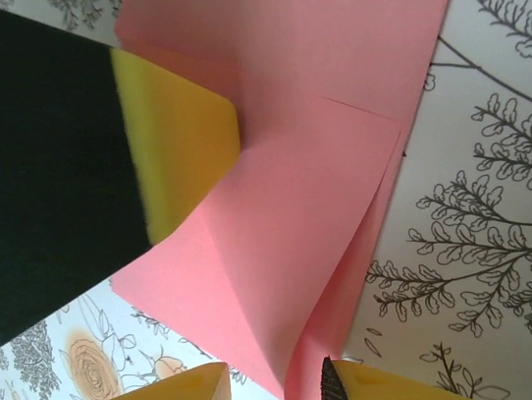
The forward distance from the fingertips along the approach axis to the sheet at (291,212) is 1.0 inches.
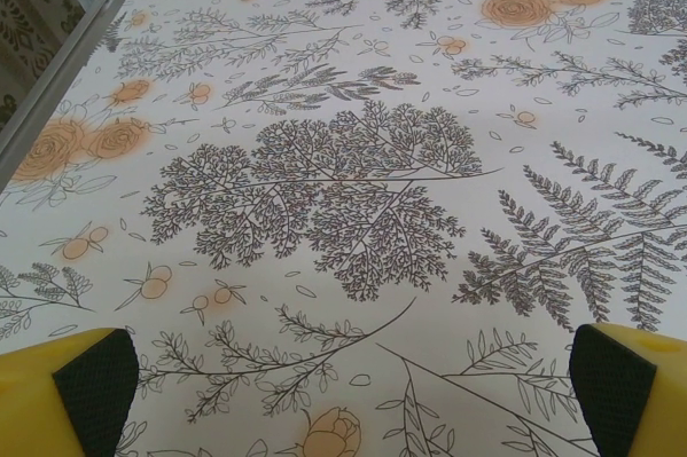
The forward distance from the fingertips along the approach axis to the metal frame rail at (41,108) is 8.1 inches.
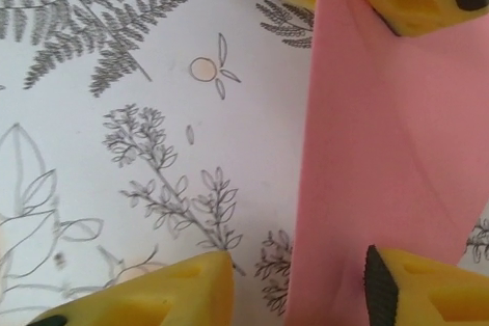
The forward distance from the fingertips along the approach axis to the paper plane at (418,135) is 1.5 inches.
